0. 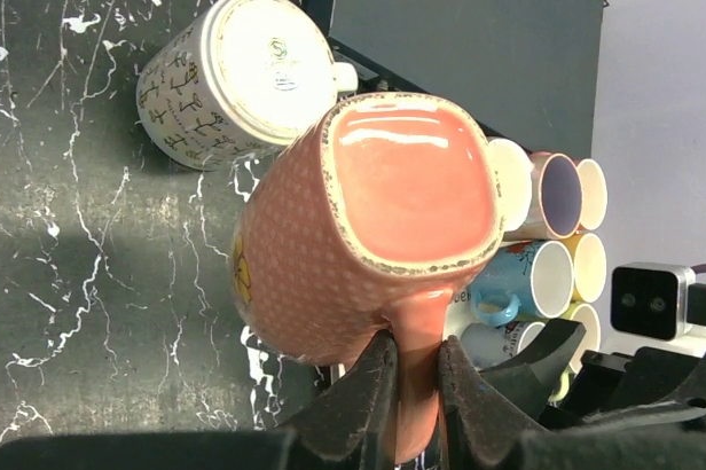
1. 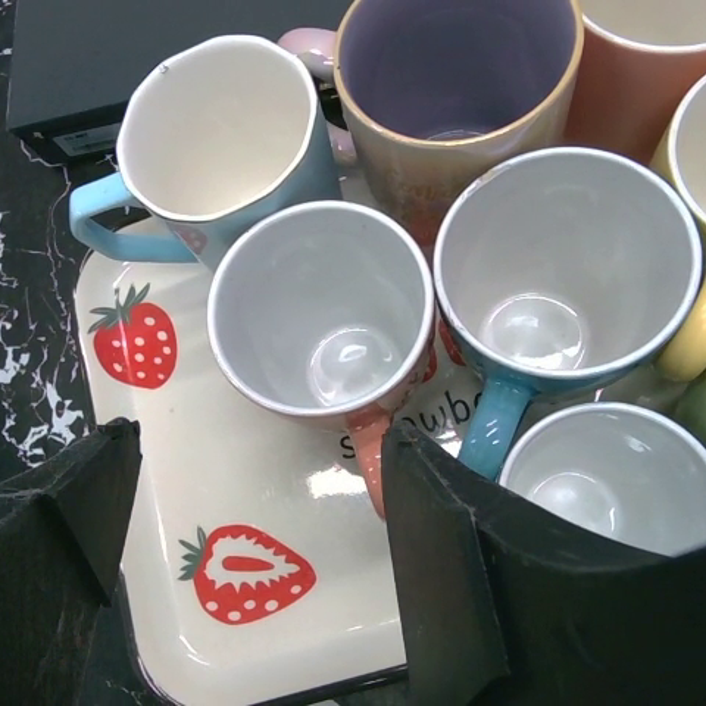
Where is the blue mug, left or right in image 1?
left
